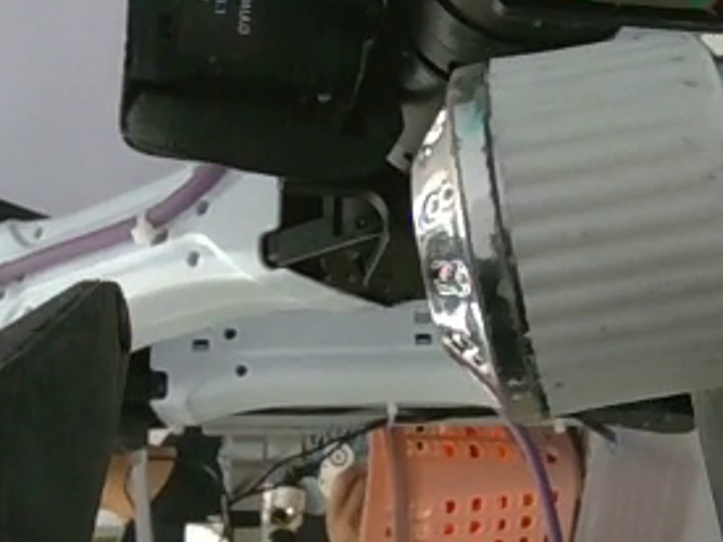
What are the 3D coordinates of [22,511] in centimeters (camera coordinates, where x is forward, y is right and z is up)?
(11.4, -3.3, -2.3)

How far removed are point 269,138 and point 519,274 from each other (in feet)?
0.620

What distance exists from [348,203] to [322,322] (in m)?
0.205

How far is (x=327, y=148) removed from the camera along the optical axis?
29.3 cm

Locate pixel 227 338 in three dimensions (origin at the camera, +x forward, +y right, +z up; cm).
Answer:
(53.4, -6.1, -3.0)

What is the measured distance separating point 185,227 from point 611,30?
0.710 ft

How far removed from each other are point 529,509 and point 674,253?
0.930 meters

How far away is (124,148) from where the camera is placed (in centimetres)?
83.7

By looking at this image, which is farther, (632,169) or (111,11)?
(111,11)

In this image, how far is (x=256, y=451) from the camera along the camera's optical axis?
90.7cm

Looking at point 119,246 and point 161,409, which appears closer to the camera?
point 119,246

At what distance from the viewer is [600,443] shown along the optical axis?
3.144 feet

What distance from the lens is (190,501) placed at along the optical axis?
892 millimetres

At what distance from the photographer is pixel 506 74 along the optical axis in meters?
0.108

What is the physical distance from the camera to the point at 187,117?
0.278 metres

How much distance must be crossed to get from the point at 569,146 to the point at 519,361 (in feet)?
0.069

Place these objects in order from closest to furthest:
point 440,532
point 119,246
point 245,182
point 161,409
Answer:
point 245,182 → point 119,246 → point 161,409 → point 440,532

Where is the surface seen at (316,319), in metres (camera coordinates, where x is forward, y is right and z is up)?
(0.535, -0.020, -0.022)

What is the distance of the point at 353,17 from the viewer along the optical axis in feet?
0.902

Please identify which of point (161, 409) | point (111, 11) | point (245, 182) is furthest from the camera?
point (111, 11)

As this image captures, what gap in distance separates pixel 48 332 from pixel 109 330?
0.069 feet

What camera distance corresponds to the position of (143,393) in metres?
0.532

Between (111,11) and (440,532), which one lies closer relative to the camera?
(111,11)
